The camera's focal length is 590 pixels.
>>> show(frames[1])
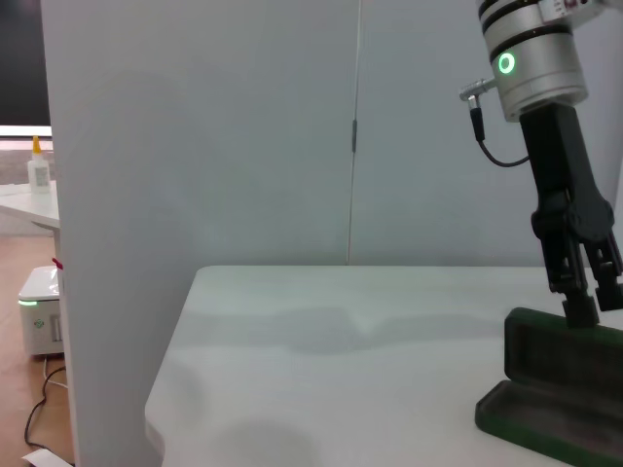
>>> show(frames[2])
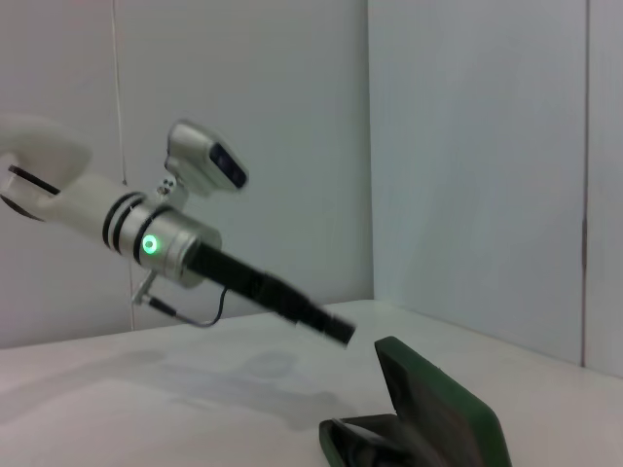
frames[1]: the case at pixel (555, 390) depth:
44.8 centimetres
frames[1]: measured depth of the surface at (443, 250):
84.7 centimetres
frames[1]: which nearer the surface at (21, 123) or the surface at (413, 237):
The surface at (413, 237)
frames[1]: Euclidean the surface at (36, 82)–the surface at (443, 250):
204.0 centimetres
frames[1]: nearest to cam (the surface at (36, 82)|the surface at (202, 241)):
The surface at (202, 241)
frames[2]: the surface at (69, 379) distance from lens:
60.4 centimetres
